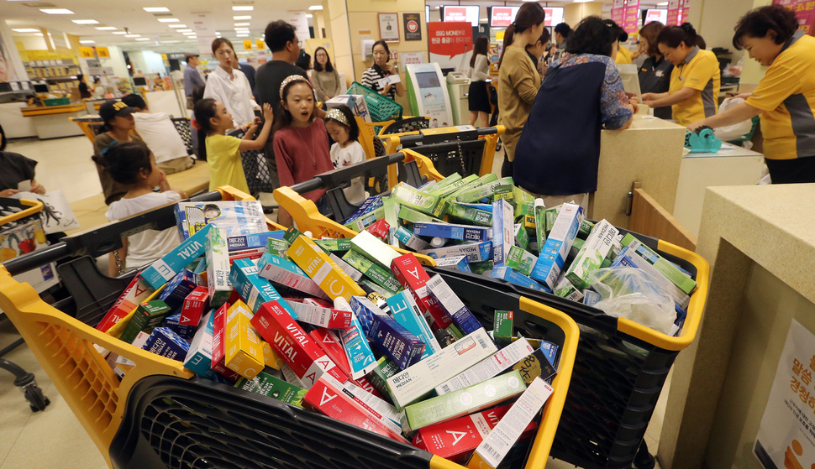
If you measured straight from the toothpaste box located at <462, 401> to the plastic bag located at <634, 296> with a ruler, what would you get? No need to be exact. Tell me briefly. I get 394 mm.
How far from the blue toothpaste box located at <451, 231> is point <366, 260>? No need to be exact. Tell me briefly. roughly 226 mm
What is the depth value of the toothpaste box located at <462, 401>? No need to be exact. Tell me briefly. Estimated at 762 mm.
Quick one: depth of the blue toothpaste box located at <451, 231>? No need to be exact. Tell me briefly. Close to 1199 mm.
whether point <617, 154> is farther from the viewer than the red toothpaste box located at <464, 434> Yes
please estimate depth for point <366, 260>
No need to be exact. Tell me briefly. It's roughly 1094 mm from the lens.
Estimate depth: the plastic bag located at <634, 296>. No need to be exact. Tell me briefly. 930 mm.
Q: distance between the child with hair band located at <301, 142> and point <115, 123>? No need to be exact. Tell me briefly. I'd say 1197 mm.
